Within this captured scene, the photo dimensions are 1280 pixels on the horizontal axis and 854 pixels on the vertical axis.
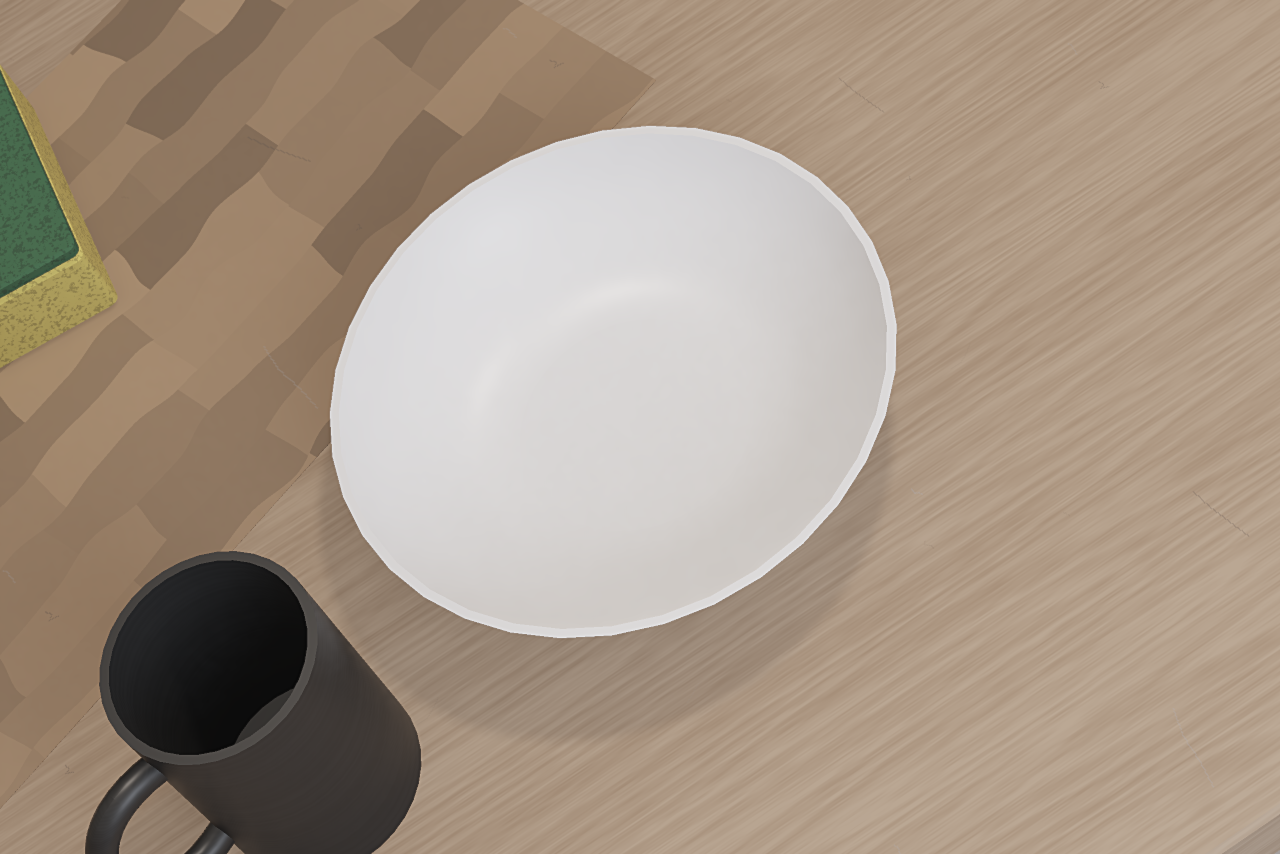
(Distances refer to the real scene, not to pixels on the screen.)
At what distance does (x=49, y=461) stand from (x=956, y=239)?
1.056ft

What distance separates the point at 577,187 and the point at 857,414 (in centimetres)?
13.5

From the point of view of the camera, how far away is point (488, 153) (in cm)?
99.6

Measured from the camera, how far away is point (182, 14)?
1067mm

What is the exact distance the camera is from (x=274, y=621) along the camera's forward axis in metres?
0.867

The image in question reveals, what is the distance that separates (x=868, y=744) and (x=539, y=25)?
31.1 centimetres

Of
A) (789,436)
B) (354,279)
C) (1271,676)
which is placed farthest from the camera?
(354,279)

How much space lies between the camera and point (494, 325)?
947mm

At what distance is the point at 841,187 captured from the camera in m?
0.951

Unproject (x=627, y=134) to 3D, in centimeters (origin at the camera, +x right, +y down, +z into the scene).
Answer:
(-0.4, -9.7, 93.5)

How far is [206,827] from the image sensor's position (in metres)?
0.867

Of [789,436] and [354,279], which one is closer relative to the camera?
[789,436]

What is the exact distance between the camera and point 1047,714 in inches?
33.07

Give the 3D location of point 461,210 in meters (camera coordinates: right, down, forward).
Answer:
(-0.059, -0.072, 0.942)

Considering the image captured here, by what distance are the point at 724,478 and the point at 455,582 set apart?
93mm

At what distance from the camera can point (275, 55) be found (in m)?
1.045

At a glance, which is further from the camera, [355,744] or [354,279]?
[354,279]

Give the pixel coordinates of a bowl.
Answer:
(613,381)
